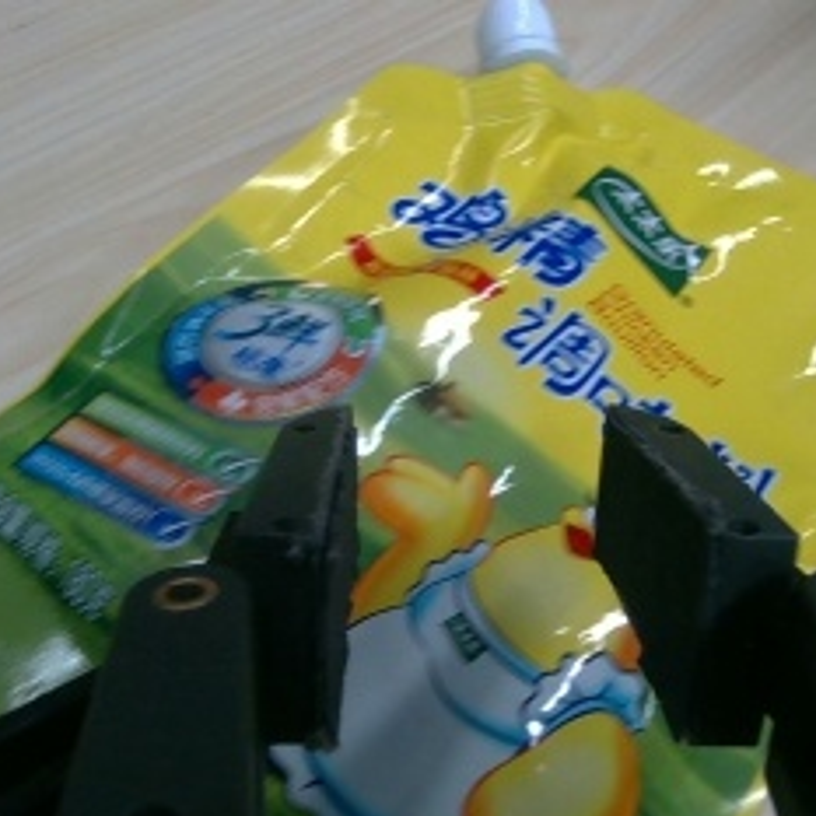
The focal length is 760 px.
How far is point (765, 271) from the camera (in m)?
0.176
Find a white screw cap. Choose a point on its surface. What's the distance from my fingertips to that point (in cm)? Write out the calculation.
Where the fingertips would meet: pixel (478, 471), depth: about 11.4 cm
White screw cap: pixel (520, 36), depth: about 19.2 cm
Ahead = object depth - fingertip depth = 19.2 - 11.4 = 7.8 cm
Right of the fingertips: about 1.7 cm
Down from the fingertips: about -10.5 cm
Distance = sqrt(ahead^2 + right^2 + down^2) = sqrt(7.8^2 + 1.7^2 + (-10.5)^2) = 13.2 cm
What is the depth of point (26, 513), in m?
0.129
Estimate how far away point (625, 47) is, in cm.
23.8
